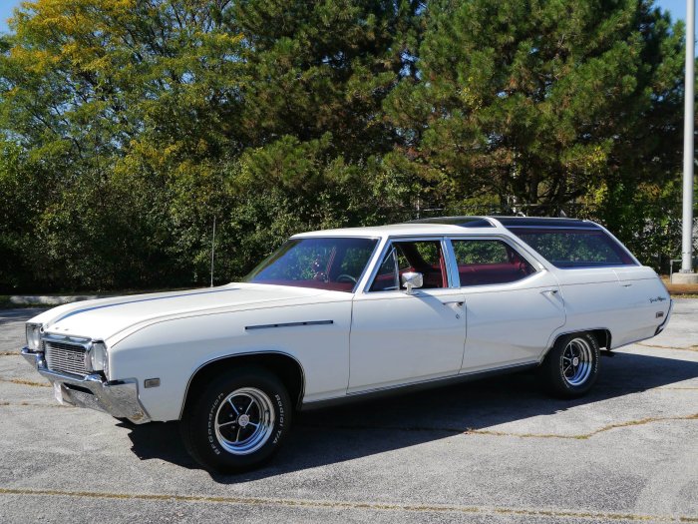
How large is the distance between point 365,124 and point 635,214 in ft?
26.7

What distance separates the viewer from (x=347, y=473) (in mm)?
4680

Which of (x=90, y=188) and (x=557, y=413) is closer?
(x=557, y=413)

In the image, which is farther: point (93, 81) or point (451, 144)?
point (93, 81)

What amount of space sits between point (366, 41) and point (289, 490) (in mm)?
19402

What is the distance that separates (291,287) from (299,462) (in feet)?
4.44

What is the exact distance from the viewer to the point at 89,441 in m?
5.42

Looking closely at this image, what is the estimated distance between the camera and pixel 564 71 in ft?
56.0

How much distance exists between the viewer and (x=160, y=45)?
96.3ft

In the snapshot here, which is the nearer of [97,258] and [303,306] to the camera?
[303,306]

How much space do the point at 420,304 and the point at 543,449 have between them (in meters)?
1.37

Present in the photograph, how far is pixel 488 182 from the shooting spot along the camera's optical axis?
63.2 feet

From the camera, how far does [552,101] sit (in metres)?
16.7

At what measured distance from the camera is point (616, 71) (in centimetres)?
1606

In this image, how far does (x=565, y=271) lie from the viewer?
6.64m

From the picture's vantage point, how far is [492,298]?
597 centimetres

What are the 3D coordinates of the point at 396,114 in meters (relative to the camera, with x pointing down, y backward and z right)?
(-3.90, -18.89, 1.25)

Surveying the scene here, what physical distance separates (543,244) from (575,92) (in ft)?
35.4

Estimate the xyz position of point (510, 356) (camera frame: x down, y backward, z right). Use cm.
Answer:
(81, -608, 137)

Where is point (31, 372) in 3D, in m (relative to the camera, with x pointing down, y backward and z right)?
(1.23, -7.95, -3.53)

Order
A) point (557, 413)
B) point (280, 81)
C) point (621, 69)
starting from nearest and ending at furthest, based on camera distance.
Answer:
1. point (557, 413)
2. point (621, 69)
3. point (280, 81)

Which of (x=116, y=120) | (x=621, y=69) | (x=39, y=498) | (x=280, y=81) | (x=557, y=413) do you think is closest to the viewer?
(x=39, y=498)

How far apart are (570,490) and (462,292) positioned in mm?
1912
